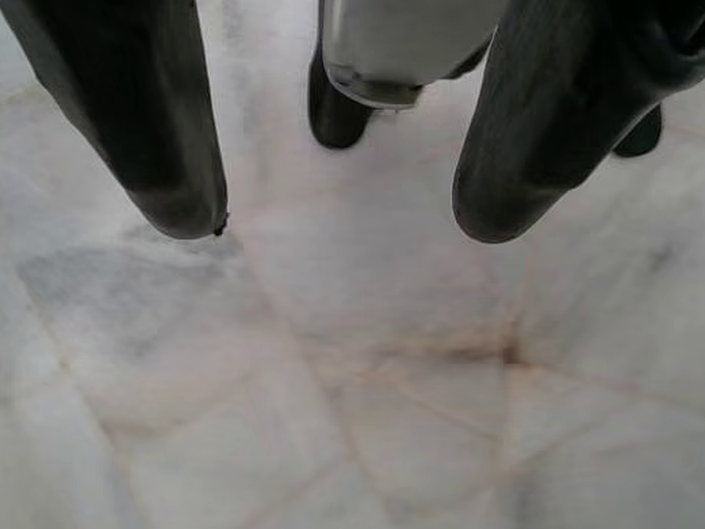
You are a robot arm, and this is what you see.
Q: The surface at (253, 102) is how far from the camera (inches)?
A: 24
Q: Depth to the surface at (490, 319), please. Answer in inches.
A: 25
Q: Work out how far the surface at (525, 296) is from the camera's viewpoint. Answer in inches.
A: 25
Q: Find out if the surface at (23, 222) is farther than 10 inches from the camera
Yes or no?
A: Yes.
Q: Check whether the distance from the camera to the surface at (16, 352) exceeds 15 inches. Yes or no?
A: Yes.
Q: Find the distance between the surface at (122, 233) and the surface at (23, 222). Answer in inches.
A: 5
